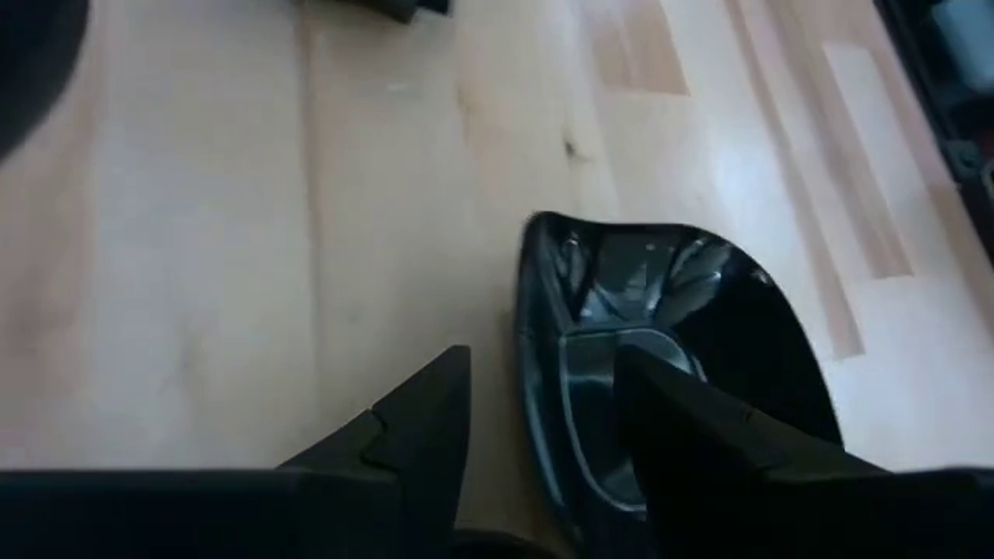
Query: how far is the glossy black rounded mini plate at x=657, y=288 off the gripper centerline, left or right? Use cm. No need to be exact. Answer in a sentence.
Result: The lateral move that lines the hand up with the glossy black rounded mini plate at x=657, y=288 is 3cm to the right.
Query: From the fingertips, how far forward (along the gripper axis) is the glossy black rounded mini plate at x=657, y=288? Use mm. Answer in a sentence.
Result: Looking down the gripper's axis, the fingertips are behind the glossy black rounded mini plate at x=657, y=288 by 24mm.
